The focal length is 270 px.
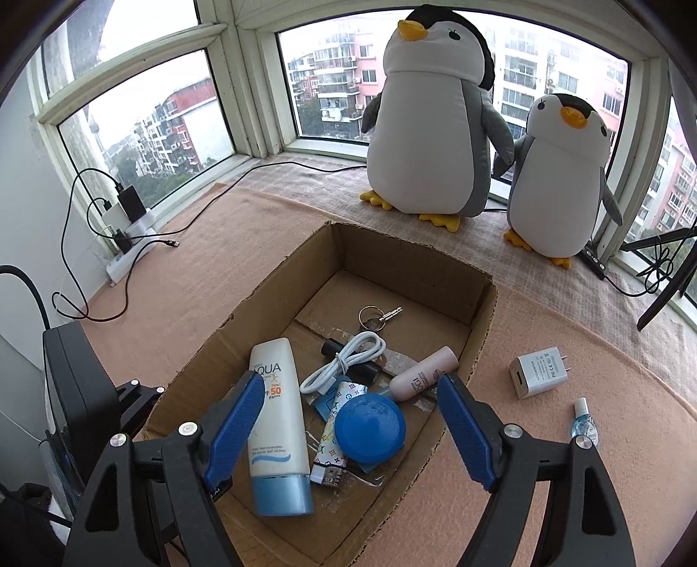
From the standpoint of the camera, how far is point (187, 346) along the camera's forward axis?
257 mm

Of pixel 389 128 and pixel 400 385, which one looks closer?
pixel 400 385

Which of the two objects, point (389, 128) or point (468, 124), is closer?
point (468, 124)

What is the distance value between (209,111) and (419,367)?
2.138ft

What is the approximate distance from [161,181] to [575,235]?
735mm

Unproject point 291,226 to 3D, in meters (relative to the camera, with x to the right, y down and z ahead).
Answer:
(-0.082, -0.106, 0.360)

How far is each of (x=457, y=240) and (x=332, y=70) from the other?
1.380 ft

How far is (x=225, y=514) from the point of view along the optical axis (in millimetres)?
131

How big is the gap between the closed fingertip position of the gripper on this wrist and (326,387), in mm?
72

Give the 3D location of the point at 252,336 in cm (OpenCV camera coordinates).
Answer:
(-8.5, 2.9, 22.0)

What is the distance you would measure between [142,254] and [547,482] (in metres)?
0.636

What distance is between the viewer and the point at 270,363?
20.1cm

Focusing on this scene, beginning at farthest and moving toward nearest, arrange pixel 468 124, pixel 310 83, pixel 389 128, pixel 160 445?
1. pixel 310 83
2. pixel 389 128
3. pixel 468 124
4. pixel 160 445

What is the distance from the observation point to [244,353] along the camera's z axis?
21.8cm

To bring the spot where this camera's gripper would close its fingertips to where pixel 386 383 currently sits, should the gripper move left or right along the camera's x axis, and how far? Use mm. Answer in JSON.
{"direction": "right", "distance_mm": 28}

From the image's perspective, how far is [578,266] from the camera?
0.268 meters

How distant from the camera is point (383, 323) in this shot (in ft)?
0.790

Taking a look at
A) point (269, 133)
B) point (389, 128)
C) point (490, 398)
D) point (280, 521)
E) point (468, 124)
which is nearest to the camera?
point (280, 521)

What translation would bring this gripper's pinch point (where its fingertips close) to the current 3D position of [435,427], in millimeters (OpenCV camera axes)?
(53, 42, 21)

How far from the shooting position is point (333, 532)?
140 mm

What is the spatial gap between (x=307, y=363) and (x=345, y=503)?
0.403 ft

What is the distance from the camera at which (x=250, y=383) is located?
0.100 m

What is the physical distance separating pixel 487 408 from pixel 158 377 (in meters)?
0.306

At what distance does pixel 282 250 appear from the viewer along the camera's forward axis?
331 millimetres

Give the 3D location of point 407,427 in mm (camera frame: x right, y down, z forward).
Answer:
(43, 95, 187)

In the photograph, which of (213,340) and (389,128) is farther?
(389,128)

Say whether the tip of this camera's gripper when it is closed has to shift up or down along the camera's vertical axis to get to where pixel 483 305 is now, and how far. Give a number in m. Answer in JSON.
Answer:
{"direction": "up", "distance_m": 0.034}
